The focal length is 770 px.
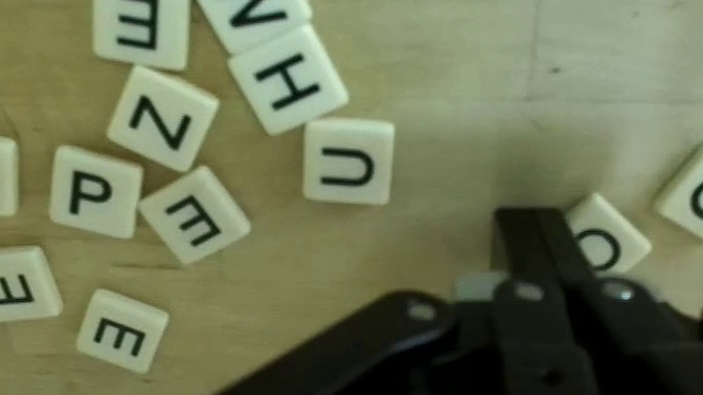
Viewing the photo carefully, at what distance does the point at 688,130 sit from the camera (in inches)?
6.28

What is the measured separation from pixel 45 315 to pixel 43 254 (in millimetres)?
16

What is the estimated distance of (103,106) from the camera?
0.548 ft

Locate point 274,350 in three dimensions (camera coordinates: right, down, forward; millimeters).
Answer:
(-19, 38, 195)

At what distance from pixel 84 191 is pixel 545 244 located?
0.329ft

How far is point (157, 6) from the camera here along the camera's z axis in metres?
0.152

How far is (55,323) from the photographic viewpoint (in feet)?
0.641

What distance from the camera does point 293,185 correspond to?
0.173 meters

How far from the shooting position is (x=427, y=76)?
0.158 meters

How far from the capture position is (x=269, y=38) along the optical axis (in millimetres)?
153

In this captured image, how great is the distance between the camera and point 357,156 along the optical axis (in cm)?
16.3

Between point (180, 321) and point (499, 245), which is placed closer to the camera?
point (499, 245)

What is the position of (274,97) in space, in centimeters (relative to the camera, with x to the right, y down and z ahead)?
(-1.6, -2.1, 15.9)

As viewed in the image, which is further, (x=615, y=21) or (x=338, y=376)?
(x=615, y=21)

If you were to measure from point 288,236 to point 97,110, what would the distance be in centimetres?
5.0

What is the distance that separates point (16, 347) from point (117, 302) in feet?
0.113

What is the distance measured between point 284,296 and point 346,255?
0.019m

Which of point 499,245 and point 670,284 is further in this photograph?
point 670,284

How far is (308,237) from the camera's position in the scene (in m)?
0.179

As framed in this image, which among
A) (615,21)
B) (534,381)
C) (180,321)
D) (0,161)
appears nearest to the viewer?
(534,381)

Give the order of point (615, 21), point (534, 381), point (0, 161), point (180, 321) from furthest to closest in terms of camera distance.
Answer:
point (180, 321) > point (0, 161) > point (615, 21) > point (534, 381)

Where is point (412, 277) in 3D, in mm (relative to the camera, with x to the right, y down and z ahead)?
(15, 19, 181)

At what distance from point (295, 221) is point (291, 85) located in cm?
3.5
